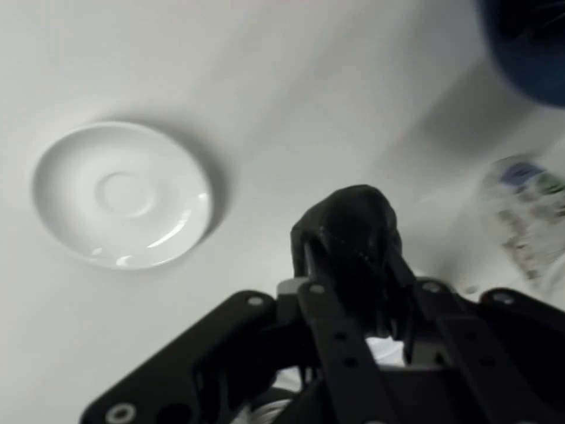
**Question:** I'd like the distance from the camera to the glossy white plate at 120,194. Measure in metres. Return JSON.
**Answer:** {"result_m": 0.31}

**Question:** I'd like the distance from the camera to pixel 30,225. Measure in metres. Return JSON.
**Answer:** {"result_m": 0.32}

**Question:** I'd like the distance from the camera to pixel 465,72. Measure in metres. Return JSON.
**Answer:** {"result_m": 0.32}

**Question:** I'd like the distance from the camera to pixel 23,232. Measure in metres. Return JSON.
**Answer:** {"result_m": 0.32}

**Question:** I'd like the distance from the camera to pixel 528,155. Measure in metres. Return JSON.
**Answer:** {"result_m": 0.37}

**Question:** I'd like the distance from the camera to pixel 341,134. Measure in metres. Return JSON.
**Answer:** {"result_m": 0.33}

